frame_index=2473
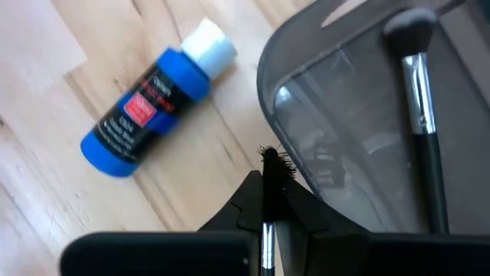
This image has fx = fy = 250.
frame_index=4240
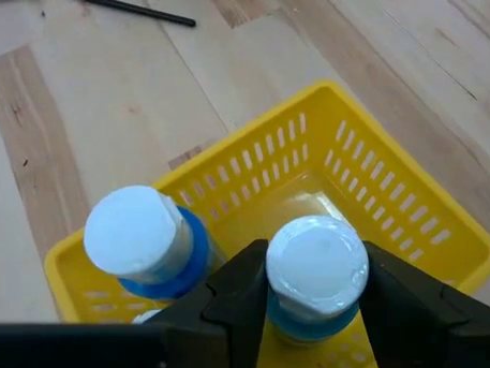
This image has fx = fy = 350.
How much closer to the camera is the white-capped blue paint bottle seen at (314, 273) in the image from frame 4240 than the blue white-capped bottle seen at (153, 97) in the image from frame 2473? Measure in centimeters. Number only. 4.3
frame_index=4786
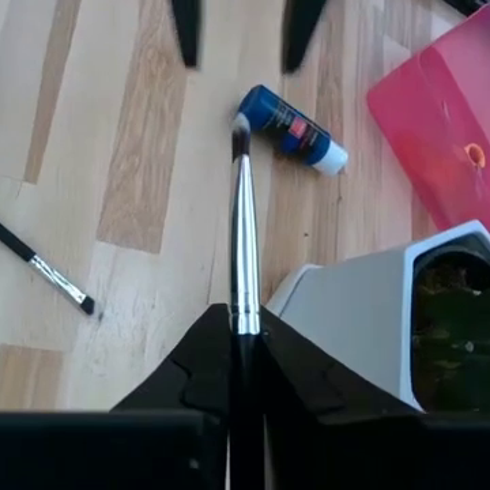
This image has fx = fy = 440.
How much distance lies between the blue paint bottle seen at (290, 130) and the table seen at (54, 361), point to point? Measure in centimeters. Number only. 24.3
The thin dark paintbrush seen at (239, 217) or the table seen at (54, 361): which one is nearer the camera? thin dark paintbrush
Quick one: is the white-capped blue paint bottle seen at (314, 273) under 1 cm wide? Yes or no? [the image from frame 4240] no
